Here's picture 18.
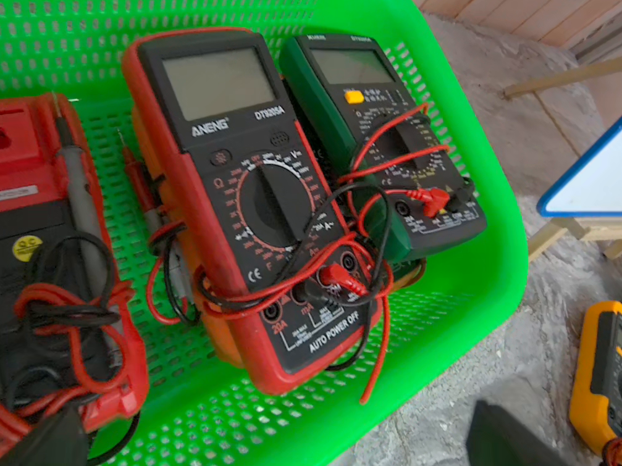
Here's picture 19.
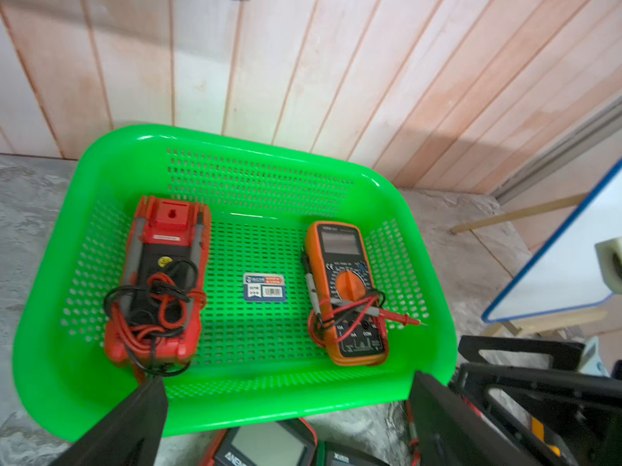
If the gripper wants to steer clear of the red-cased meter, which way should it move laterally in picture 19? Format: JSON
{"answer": "right"}

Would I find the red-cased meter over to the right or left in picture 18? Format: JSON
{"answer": "left"}

